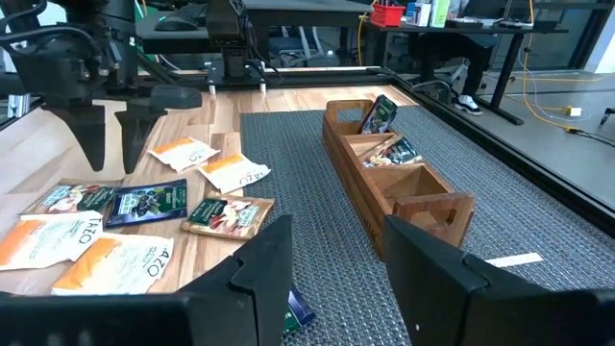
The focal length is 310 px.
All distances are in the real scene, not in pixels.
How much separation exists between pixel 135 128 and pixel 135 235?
0.112 meters

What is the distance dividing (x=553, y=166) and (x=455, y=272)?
2580mm

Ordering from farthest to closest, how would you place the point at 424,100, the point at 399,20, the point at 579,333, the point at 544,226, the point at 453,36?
the point at 453,36, the point at 399,20, the point at 424,100, the point at 544,226, the point at 579,333

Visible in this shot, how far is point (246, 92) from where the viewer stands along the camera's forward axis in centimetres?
66.6

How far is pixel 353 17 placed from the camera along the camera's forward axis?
1017mm

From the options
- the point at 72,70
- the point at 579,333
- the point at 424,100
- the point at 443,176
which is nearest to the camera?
the point at 579,333

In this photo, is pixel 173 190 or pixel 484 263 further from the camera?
pixel 173 190

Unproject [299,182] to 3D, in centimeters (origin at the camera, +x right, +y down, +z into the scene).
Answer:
(-1.6, 1.0, 38.1)

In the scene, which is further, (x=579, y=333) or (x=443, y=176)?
(x=443, y=176)

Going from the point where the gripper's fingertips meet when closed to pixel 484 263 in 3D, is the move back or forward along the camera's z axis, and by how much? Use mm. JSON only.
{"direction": "back", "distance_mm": 41}

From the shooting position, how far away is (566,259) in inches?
11.16

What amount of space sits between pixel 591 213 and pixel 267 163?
1.228 ft

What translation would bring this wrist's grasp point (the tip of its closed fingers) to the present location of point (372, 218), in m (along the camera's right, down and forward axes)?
(0.046, 0.023, 0.182)

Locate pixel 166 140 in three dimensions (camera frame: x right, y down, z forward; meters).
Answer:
(-0.219, -0.050, 0.466)

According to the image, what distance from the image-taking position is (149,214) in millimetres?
320

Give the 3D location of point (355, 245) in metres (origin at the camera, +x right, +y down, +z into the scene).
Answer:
(0.041, 0.067, 0.293)

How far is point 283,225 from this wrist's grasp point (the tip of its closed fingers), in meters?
0.024

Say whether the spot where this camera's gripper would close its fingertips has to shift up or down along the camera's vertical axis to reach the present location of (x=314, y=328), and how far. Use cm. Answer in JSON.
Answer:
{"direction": "down", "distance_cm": 9.2}

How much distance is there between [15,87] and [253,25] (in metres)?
0.745

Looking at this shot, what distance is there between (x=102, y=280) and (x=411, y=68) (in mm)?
3497

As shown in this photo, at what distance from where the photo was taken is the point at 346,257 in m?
0.281

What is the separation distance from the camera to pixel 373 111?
1.428 ft

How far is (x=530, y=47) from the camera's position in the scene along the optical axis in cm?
374.7

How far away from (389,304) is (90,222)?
0.289m

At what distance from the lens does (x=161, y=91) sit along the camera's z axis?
0.298 m

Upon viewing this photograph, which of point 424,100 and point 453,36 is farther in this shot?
point 453,36

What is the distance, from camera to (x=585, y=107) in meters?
3.120
